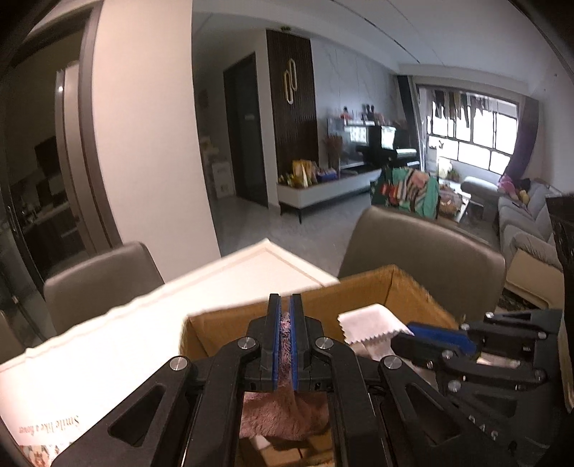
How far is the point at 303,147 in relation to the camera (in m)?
2.517

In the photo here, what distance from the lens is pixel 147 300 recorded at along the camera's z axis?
16.50 inches

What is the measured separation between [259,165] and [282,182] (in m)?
0.532

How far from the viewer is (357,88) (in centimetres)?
269.1

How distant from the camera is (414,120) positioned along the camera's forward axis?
339.5 cm

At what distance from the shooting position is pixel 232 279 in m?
0.480

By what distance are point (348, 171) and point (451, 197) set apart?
158.9cm

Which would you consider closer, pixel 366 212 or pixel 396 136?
pixel 366 212

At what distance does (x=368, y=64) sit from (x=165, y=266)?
13.542 feet

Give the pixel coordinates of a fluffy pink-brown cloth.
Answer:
(283,412)

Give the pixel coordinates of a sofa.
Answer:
[527,223]

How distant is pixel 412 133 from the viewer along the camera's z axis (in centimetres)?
357.4

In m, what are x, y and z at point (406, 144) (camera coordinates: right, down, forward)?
(2.503, -2.051, 3.699)

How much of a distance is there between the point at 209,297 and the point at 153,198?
3.092 ft

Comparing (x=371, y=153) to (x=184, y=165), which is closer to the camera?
(x=184, y=165)

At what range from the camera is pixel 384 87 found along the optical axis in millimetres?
3054

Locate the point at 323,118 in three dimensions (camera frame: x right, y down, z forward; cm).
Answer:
(51.5, -166.4, 254.5)

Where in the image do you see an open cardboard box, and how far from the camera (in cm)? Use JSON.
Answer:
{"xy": [358, 291], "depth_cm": 23.0}

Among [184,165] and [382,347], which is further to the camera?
[184,165]

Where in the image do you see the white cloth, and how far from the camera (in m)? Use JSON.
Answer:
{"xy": [369, 323], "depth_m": 0.143}

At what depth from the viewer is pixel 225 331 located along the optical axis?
0.680 ft
